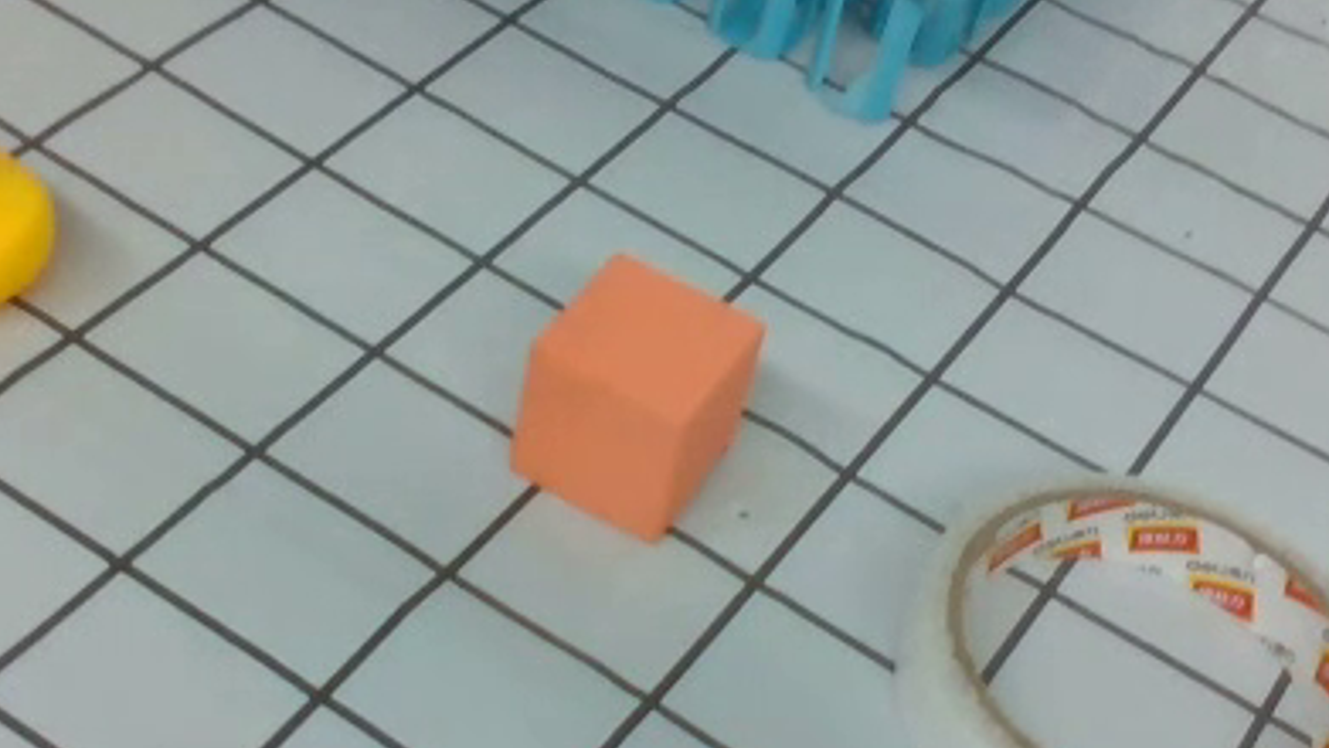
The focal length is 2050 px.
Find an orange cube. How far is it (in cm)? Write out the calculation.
Location: (644, 368)
Edges: (580, 505), (685, 284)
Span in the image = √((685 - 580)² + (505 - 284)²) = 245 px
Physical span ≈ 5.0 cm
Distance from the camera = focal length · physical span / span in the image = 2050 · 5.0 / 245 = 41.8 cm
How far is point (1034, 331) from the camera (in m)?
0.483
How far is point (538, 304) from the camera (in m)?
0.464
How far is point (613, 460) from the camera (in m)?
0.410
